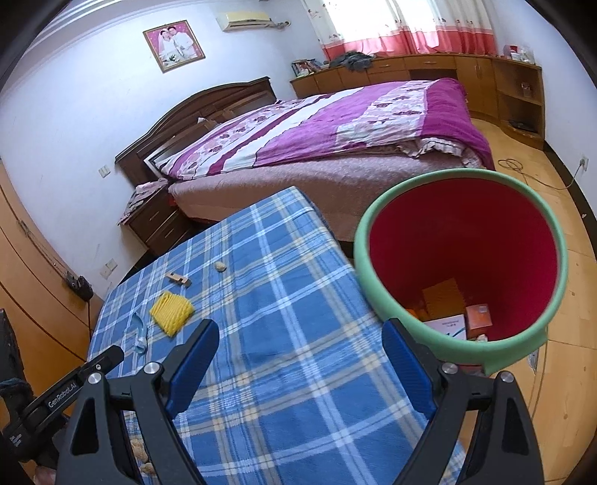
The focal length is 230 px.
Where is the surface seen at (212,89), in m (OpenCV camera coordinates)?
(-0.921, -1.788, 1.794)

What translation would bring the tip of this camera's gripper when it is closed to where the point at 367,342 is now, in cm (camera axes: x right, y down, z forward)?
(5.7, 3.5, 5.2)

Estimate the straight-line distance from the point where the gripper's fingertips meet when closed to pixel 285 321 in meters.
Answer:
0.104

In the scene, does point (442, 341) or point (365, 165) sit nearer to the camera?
point (442, 341)

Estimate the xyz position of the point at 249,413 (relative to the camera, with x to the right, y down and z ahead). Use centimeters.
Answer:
(-4.4, 13.8, 16.8)

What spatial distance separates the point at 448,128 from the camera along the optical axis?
43.2 centimetres

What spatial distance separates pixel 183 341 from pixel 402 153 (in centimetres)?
67.3

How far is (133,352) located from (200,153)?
1.700m

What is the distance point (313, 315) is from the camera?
22.1 centimetres

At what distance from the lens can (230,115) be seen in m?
2.013

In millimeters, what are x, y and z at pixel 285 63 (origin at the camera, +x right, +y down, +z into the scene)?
(-213, -2909, 2475)

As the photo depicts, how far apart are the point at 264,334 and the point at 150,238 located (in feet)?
5.539

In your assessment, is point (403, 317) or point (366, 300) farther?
point (366, 300)

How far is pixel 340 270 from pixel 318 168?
57.0 centimetres

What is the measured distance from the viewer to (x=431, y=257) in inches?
13.51

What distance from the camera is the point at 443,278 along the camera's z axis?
37.5cm

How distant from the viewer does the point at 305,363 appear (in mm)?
189

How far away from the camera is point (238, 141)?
1483 mm

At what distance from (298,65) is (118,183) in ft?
9.736

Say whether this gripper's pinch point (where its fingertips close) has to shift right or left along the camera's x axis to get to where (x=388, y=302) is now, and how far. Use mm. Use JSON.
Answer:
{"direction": "right", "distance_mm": 70}

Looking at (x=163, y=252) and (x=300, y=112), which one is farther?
(x=163, y=252)

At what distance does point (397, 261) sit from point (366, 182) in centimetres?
38.2

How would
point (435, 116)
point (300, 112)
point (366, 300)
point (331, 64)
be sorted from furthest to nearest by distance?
point (331, 64)
point (300, 112)
point (435, 116)
point (366, 300)

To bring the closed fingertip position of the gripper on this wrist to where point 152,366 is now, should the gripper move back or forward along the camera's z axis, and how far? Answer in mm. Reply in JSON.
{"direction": "back", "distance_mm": 63}

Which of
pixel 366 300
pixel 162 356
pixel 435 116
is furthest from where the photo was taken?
pixel 435 116

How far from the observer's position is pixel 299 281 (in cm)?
25.9

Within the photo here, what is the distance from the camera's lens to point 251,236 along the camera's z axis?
366mm
